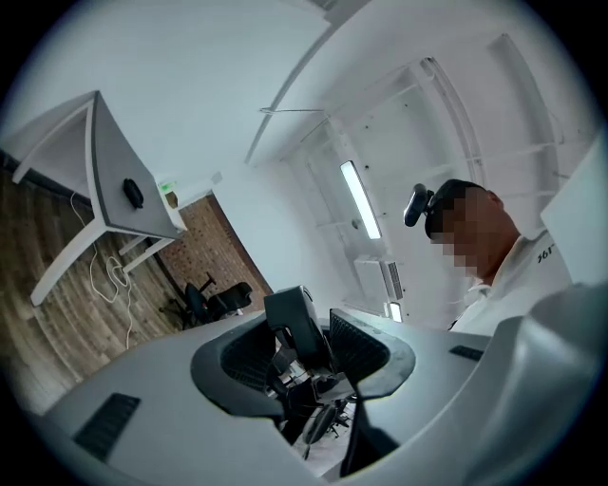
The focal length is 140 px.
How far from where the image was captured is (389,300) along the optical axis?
8.083 ft

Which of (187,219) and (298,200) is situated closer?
(187,219)

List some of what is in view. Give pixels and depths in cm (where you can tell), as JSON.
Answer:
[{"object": "white table", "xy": [109, 152]}, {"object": "brick wall", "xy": [218, 250], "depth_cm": 238.0}]

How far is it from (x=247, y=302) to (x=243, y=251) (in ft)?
3.171

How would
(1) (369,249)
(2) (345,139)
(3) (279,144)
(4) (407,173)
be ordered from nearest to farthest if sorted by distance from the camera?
(4) (407,173)
(2) (345,139)
(3) (279,144)
(1) (369,249)

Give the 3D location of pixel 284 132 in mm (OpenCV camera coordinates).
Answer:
(-264, -1619, 1794)

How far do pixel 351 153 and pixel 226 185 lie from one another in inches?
85.49

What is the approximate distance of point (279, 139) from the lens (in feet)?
6.381

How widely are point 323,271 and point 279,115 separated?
3.102 m

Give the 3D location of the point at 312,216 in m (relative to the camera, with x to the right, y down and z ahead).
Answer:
(0.215, -0.591, 3.232)

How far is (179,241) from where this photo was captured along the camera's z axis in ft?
6.631

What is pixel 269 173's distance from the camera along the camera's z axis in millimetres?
2685

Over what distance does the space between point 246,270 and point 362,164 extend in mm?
2798

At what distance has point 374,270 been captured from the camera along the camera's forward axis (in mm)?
2315

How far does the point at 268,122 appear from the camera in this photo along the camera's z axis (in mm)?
1388

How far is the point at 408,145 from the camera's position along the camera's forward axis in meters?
1.469

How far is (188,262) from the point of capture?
2107 mm

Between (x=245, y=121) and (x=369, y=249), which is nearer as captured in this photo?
(x=245, y=121)
